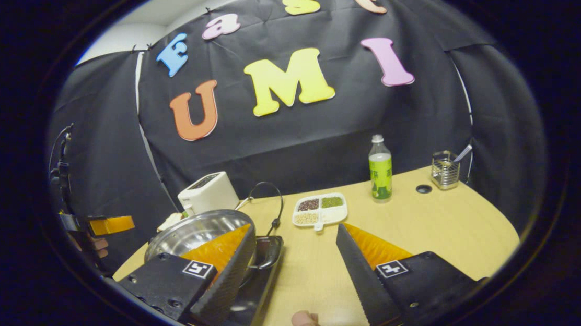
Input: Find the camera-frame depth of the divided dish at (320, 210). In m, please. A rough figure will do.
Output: The distance between the lens and the divided dish at (320, 210) is 0.46 m.
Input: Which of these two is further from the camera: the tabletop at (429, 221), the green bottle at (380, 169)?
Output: When the tabletop at (429, 221) and the green bottle at (380, 169) are compared by camera distance, the farther is the green bottle.
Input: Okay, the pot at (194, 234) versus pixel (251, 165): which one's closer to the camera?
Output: Of the pot at (194, 234) and pixel (251, 165), the camera is closer to the pot at (194, 234).
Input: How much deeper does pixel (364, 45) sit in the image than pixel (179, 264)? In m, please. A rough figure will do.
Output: Seen from the camera, pixel (364, 45) lies further off than pixel (179, 264) by about 0.46 m.
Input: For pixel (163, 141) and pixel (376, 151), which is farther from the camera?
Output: When pixel (163, 141) and pixel (376, 151) are compared by camera distance, the farther is pixel (163, 141).
